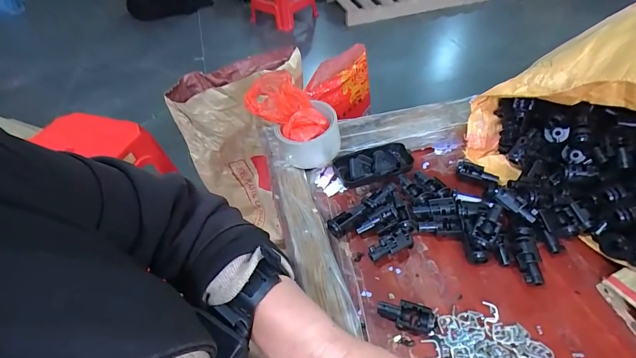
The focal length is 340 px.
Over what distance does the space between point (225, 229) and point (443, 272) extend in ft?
0.820

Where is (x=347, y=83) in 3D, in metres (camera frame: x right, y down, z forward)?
(0.071, -0.229, 0.805)

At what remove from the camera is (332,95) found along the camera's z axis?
31.48 inches

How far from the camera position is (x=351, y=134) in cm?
50.5

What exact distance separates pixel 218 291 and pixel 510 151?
1.422 feet

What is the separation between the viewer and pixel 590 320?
0.342 meters

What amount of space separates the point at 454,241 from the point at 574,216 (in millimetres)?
144

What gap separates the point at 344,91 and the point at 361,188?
0.419 meters

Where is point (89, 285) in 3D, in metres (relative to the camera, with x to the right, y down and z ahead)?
(-0.112, 0.052, 0.165)

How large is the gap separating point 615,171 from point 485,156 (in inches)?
5.89

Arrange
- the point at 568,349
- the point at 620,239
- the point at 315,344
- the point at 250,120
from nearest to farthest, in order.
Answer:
the point at 315,344 → the point at 568,349 → the point at 620,239 → the point at 250,120

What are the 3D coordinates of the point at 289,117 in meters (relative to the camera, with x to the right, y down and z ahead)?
(-0.039, -0.084, 0.458)

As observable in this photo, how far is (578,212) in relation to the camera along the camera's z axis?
1.331 feet

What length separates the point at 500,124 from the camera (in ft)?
1.656

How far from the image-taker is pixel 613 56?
0.402 m

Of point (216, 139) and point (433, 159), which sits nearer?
point (433, 159)

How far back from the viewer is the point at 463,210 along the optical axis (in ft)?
1.360

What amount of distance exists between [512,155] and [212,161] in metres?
0.729

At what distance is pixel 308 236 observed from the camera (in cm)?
39.3

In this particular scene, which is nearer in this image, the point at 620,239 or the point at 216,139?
the point at 620,239

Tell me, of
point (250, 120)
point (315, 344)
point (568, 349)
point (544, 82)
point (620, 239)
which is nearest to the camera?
point (315, 344)

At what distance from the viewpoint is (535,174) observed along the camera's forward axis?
447mm
